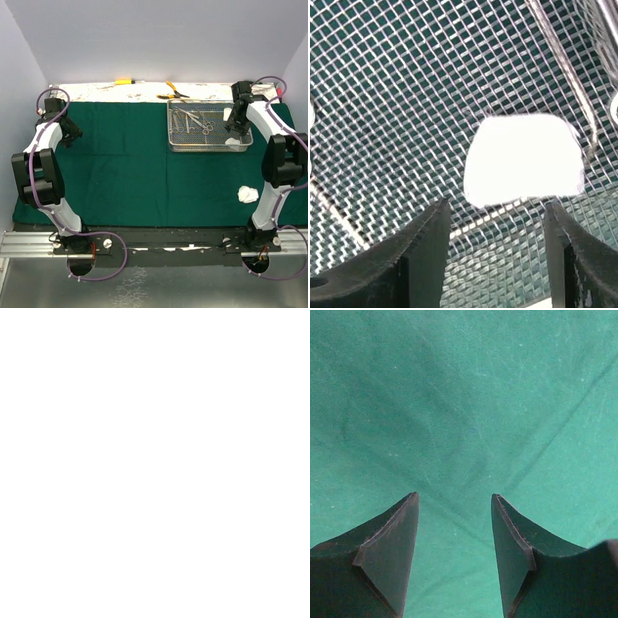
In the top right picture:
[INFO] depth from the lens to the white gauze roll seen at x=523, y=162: 203mm
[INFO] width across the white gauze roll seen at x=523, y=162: 62mm
